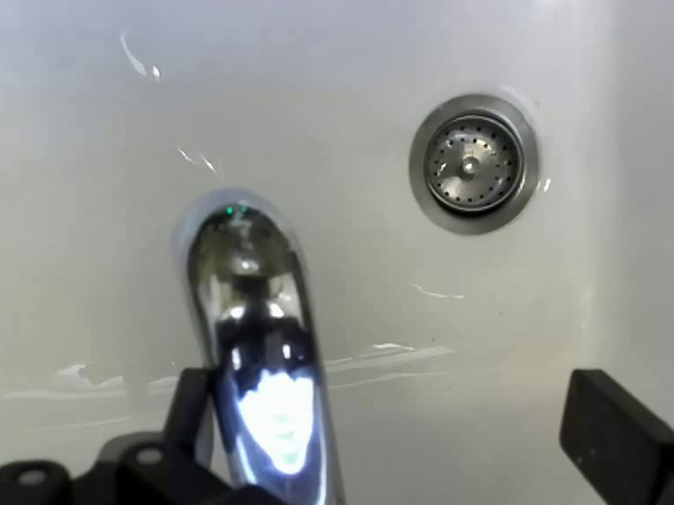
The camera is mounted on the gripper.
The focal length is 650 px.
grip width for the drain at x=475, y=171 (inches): 4.1
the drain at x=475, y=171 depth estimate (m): 0.525
